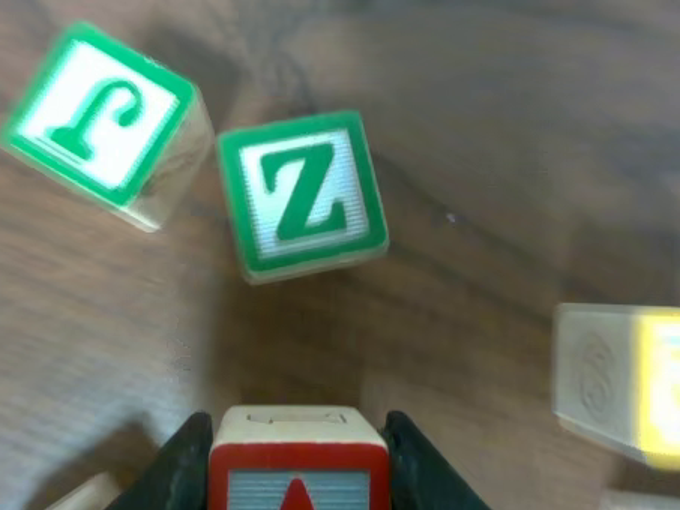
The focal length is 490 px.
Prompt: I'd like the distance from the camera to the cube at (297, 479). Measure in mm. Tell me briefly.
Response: From the viewpoint of this photo, the cube at (297, 479) is 73 millimetres away.

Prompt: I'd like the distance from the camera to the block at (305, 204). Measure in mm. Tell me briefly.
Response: From the viewpoint of this photo, the block at (305, 204) is 97 millimetres away.

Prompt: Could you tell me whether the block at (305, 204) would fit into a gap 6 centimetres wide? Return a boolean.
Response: true

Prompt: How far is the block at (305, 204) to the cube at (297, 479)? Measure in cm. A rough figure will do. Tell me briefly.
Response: The block at (305, 204) and the cube at (297, 479) sit about 5 centimetres from each other.

